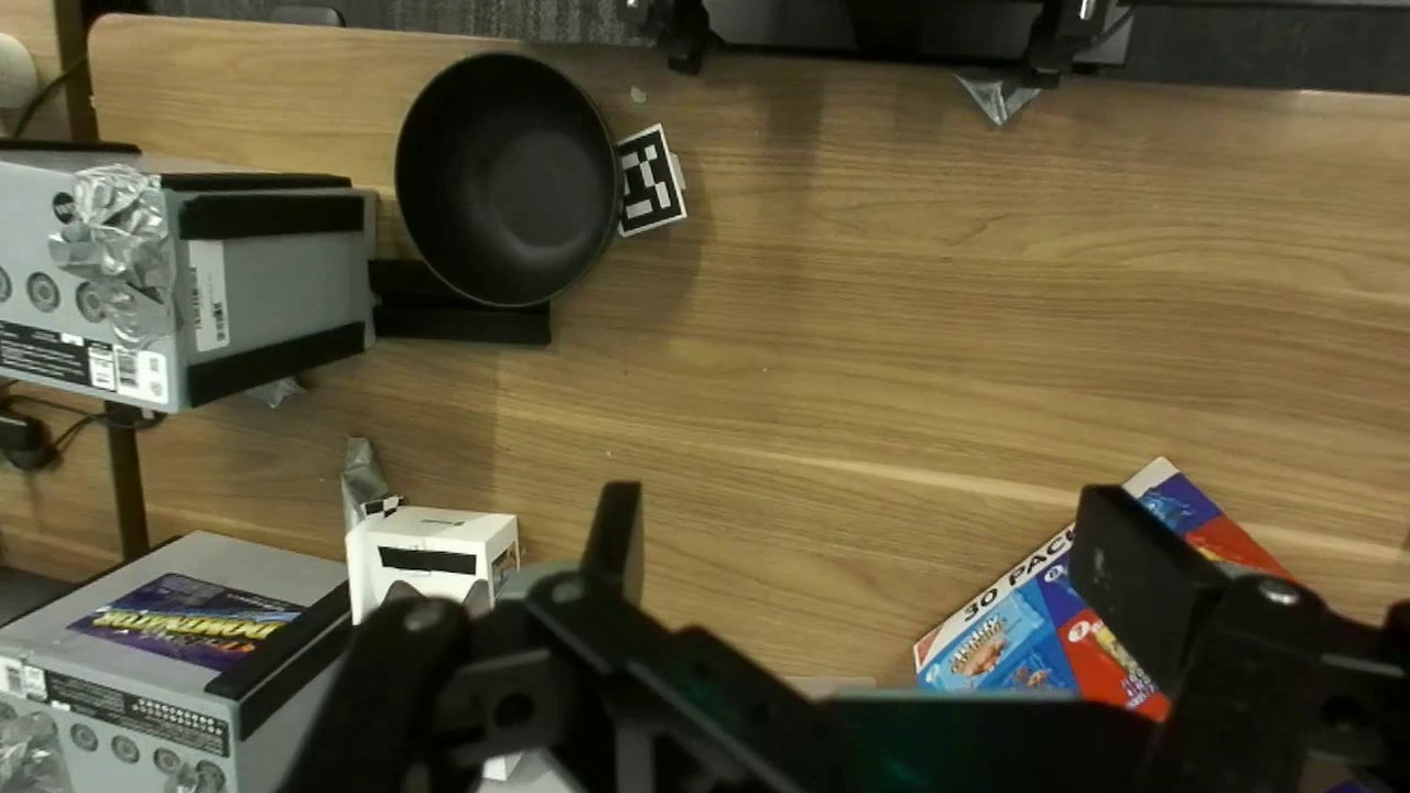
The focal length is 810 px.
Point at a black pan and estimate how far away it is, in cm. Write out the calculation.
Location: (507, 152)
Endpoints: (421, 93), (590, 263)
Apparent size = √((590 − 421)² + (263 − 93)²) = 240 px
Physical size ≈ 17.0 cm
Depth = focal length × physical size ÷ apparent size = 810 × 17.0 ÷ 240 = 57.4 cm
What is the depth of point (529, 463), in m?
0.71
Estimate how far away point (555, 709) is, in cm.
11.5
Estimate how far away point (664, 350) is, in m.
0.65
